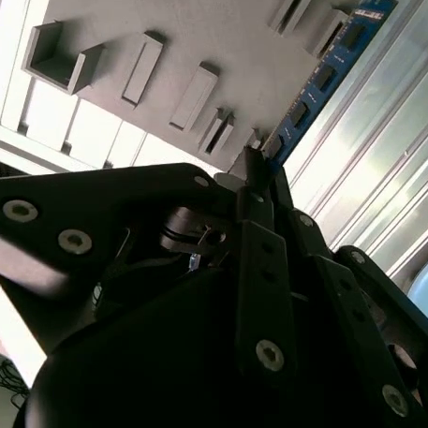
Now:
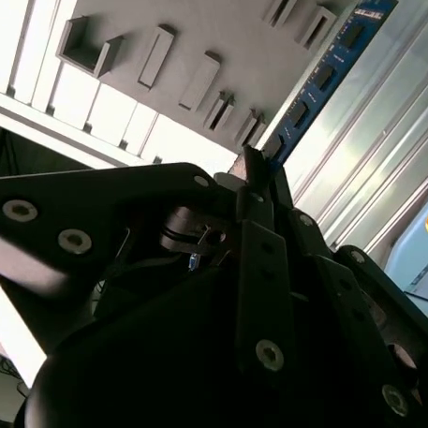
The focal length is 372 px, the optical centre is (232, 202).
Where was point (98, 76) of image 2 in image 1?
[74, 91]
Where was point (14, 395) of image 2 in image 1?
[8, 408]
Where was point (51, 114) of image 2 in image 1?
[23, 133]
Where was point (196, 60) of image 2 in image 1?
[189, 72]
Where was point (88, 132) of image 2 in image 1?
[67, 153]
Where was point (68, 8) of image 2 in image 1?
[39, 12]
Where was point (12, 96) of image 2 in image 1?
out of view
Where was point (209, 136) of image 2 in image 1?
[205, 159]
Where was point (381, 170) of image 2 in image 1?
[401, 196]
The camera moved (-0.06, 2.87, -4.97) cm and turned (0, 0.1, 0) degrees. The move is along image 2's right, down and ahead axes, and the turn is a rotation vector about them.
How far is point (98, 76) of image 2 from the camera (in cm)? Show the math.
Match in image 1: (74, 91)
Lens distortion: small
With the camera's turn undone = (74, 91) rotated by (0, -0.1, 0) degrees = (73, 91)
Shift in x = 73 - 98 = -25 px
Pixels from centre = 73 - 232 = -159 px
Depth = (focal length * move right - pixels from centre * move ahead) / shift = (372 * (-0.06) - (-159) * (-4.97)) / (-25) = (-22.32 - 790.23) / (-25) = -812.55 / (-25) = 32.5 cm
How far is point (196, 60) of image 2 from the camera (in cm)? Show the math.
Match in image 1: (189, 72)
Lens distortion: small
With the camera's turn undone = (189, 72) rotated by (0, -0.1, 0) degrees = (188, 72)
Shift in y = 72 - 60 = 12 px
Pixels from centre = 72 - 202 = -130 px
Depth = (focal length * move down - pixels from centre * move ahead) / shift = (372 * 2.87 - (-130) * (-4.97)) / 12 = (1067.64 - 646.1) / 12 = 421.54 / 12 = 35.1 cm
